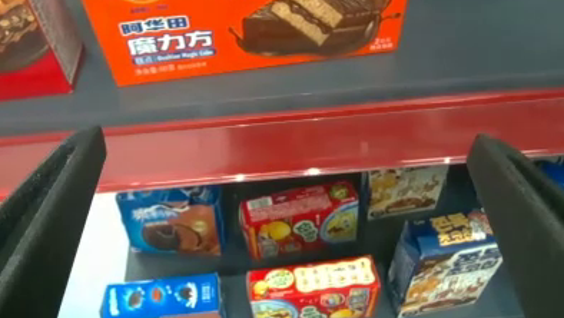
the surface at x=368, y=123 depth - 0.224 m
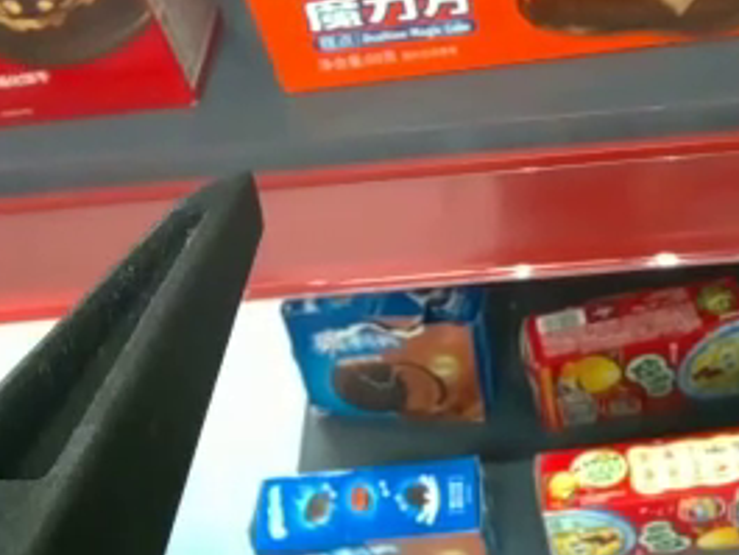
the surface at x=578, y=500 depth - 0.444 m
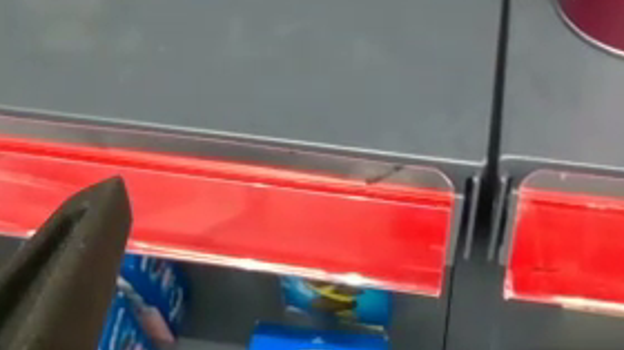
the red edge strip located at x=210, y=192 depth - 0.259 m
